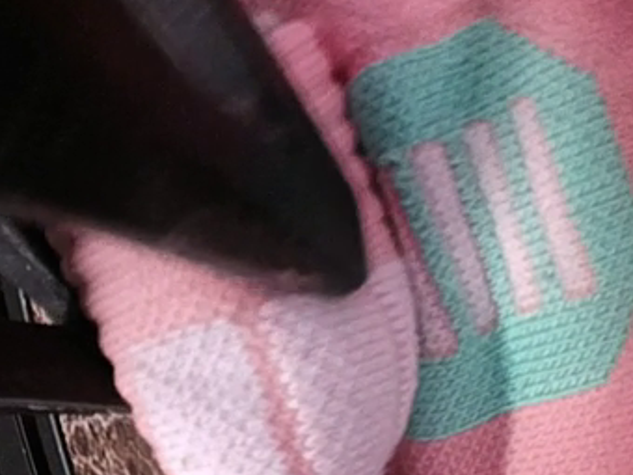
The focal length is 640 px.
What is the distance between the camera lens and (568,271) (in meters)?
0.067

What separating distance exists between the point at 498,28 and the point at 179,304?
46mm

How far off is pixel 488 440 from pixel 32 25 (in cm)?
6.6

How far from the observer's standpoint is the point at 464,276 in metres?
0.072

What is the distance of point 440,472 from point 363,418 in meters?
0.020

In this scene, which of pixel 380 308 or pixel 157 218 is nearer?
pixel 157 218

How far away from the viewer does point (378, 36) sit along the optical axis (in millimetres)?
71

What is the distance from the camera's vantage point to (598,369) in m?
0.065

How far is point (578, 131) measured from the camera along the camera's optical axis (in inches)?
2.54

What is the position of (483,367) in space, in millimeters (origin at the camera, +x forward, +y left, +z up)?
(72, -20, -15)

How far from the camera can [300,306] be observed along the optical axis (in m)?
0.060

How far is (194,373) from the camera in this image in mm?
59

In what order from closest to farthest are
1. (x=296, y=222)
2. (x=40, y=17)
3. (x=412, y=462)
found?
1. (x=40, y=17)
2. (x=296, y=222)
3. (x=412, y=462)

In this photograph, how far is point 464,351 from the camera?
0.237 feet

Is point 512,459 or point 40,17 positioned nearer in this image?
point 40,17

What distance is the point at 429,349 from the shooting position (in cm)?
7.2

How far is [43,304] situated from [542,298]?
0.201 feet

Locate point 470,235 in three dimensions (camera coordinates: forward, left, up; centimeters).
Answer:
(7.2, -1.8, 0.0)

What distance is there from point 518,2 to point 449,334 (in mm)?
39

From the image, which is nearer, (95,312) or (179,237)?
(179,237)

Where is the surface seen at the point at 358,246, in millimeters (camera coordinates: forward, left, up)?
(63, -4, -1)

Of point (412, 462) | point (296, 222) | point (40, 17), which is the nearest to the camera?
point (40, 17)

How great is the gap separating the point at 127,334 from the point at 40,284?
1.7cm
